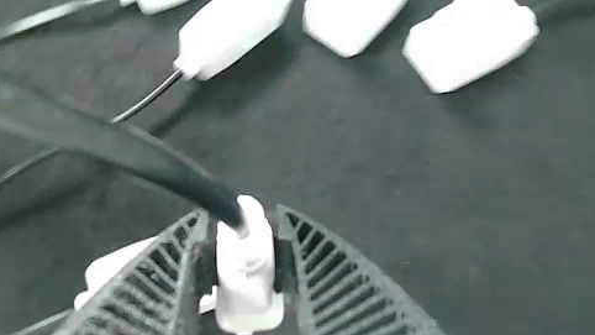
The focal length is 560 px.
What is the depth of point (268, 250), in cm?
11.9
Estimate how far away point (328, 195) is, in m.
0.23
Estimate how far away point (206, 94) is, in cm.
25.1
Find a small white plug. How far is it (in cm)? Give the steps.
Position in the image: (248, 307)
Endpoints: (217, 266), (274, 266)
Apparent size = 274 − 217 = 57 px
Actual size ≈ 1.2 cm
Depth = focal length × actual size ÷ apparent size = 560 × 1.2 ÷ 57 = 11.8 cm
